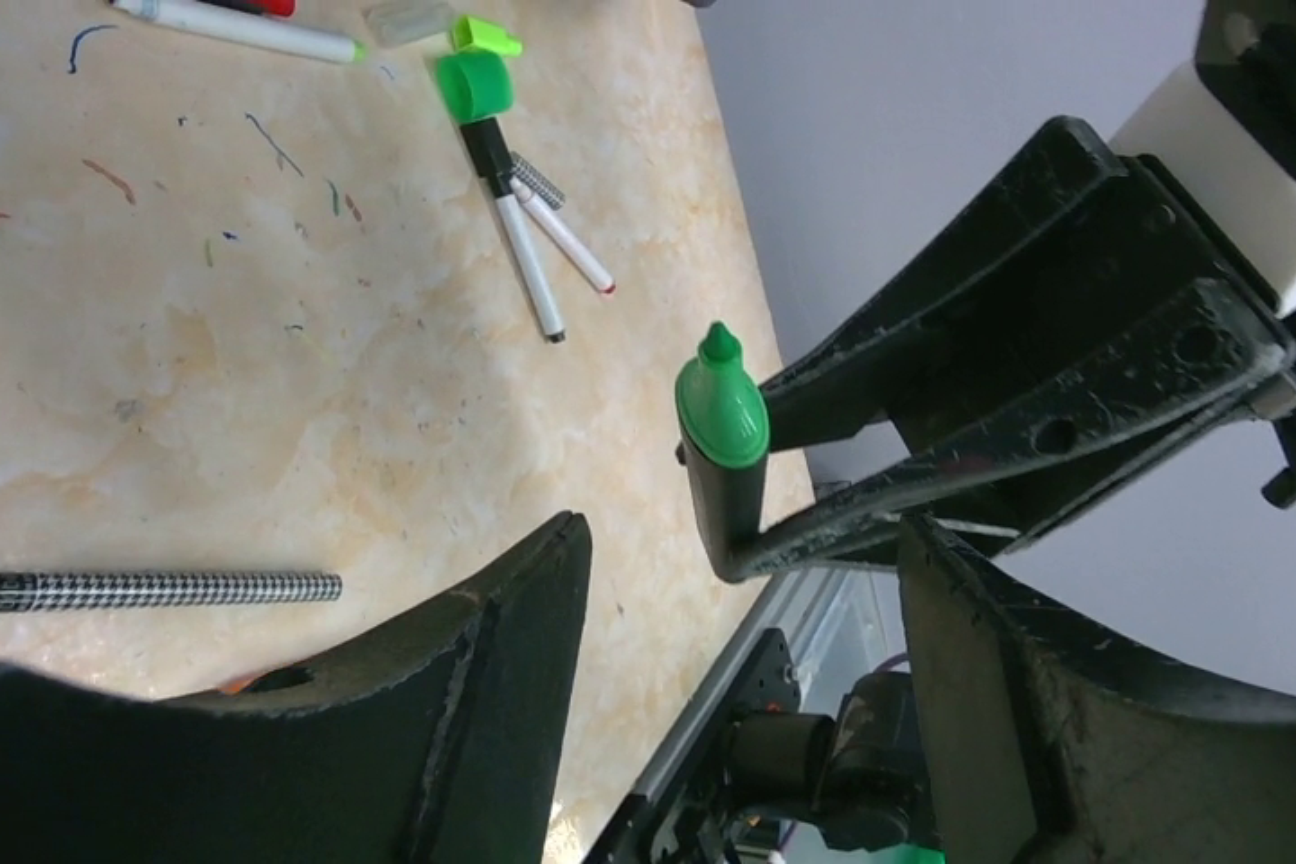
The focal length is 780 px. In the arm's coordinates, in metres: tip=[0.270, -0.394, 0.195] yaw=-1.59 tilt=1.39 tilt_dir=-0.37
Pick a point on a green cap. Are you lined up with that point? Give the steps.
Green cap: pixel (720, 405)
Going straight down, the gripper lands at: (220, 583)
Error right in the image ≈ -0.013 m (measured parallel to the ground, though from here the point appears right of the landing spot)
Error up in the image ≈ 0.021 m
Image right, in the arm's axes = (cos(yaw), sin(yaw)) = (cos(-1.59), sin(-1.59)) = (-0.019, -1.000)
Image up, in the arm's axes = (-sin(yaw), cos(yaw)) = (1.000, -0.019)
Move = error right * image right + error up * image up = -0.013 * (-0.019, -1.000) + 0.021 * (1.000, -0.019) = (0.021, 0.013) m
Target = tip + move = (0.270, -0.394) + (0.021, 0.013) = (0.291, -0.381) m
Length of the move = sqrt(0.021^2 + 0.013^2) = 0.025 m
Lined up (within 0.02 m)? 0.025 >= 0.02, so no
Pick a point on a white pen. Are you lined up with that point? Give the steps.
White pen: pixel (535, 206)
Going straight down, the gripper lands at: (220, 583)
Error right in the image ≈ 0.104 m
Error up in the image ≈ 0.190 m
Image right, in the arm's axes = (cos(yaw), sin(yaw)) = (cos(-1.59), sin(-1.59)) = (-0.019, -1.000)
Image up, in the arm's axes = (-sin(yaw), cos(yaw)) = (1.000, -0.019)
Move = error right * image right + error up * image up = 0.104 * (-0.019, -1.000) + 0.190 * (1.000, -0.019) = (0.188, -0.108) m
Target = tip + move = (0.270, -0.394) + (0.188, -0.108) = (0.458, -0.502) m
Length of the move = sqrt(0.188^2 + (-0.108)^2) = 0.217 m
Lined up (within 0.02 m)? 0.217 >= 0.02, so no
